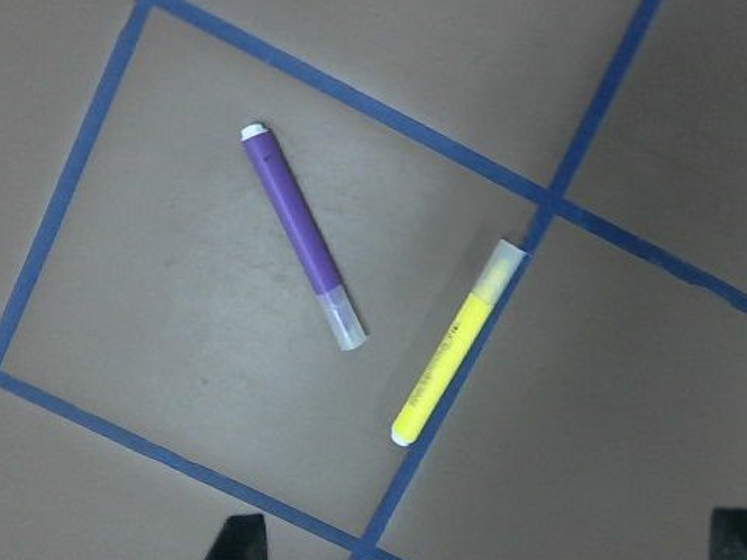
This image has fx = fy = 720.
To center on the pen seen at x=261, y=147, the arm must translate left.
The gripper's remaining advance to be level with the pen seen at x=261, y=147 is 23cm.
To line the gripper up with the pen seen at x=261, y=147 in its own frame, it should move 10cm to the left and 10cm up.
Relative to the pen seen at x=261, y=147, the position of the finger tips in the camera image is lower.
